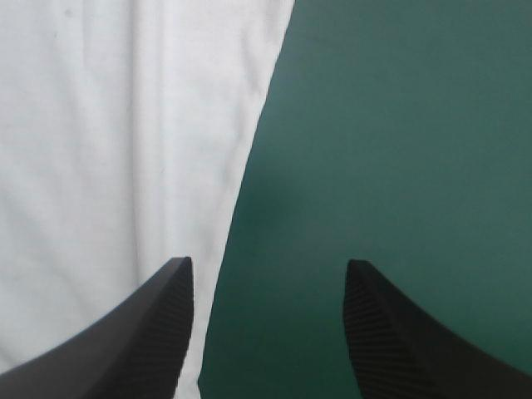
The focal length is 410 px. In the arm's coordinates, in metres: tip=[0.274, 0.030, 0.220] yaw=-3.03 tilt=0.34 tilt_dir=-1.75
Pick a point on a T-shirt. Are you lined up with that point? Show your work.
T-shirt: pixel (116, 149)
Going straight down, the gripper lands at: (244, 222)
Error right in the picture ≈ -0.077 m
Error up in the picture ≈ 0.044 m
Picture right, in the arm's axes = (cos(yaw), sin(yaw)) = (cos(-3.03), sin(-3.03)) = (-0.994, -0.111)
Picture up, in the arm's axes = (-sin(yaw), cos(yaw)) = (0.111, -0.994)
Move = error right * picture right + error up * picture up = -0.077 * (-0.994, -0.111) + 0.044 * (0.111, -0.994) = (0.081, -0.035) m
New position = tip + move = (0.274, 0.030) + (0.081, -0.035) = (0.355, -0.005) m
Length of the move = sqrt(0.081^2 + (-0.035)^2) = 0.088 m
Lined up (within 0.02 m)? 0.088 >= 0.02, so no
